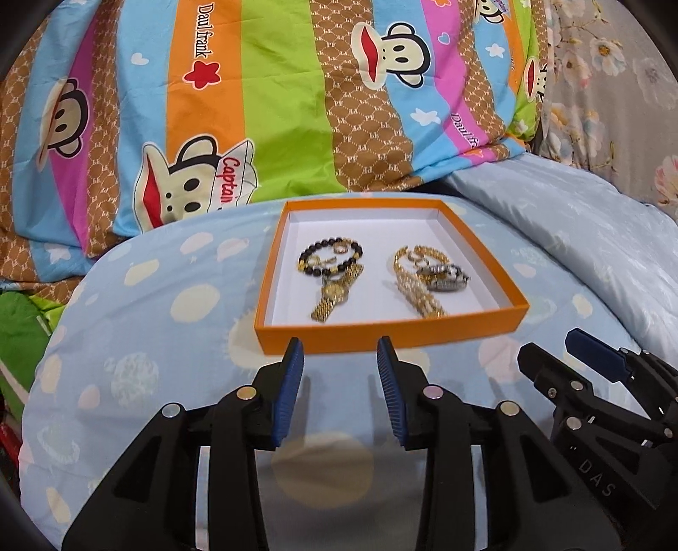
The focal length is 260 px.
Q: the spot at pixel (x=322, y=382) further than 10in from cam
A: No.
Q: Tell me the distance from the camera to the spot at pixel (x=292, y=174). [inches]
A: Roughly 16in.
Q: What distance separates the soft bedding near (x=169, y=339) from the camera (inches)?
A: Roughly 7in.
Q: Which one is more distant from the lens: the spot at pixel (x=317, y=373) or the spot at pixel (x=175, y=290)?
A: The spot at pixel (x=175, y=290).
